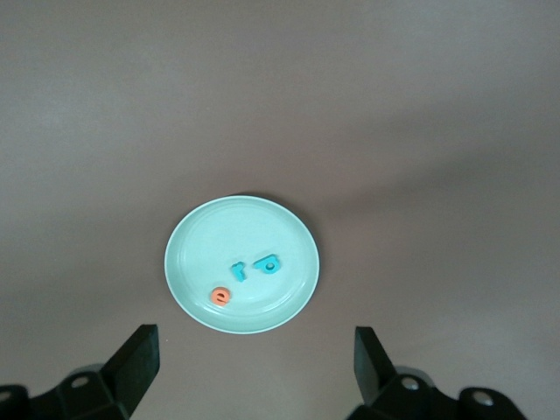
Which of these two is further from the camera: the spot at pixel <290, 184>, the spot at pixel <138, 335>?
A. the spot at pixel <138, 335>
B. the spot at pixel <290, 184>
Answer: B. the spot at pixel <290, 184>
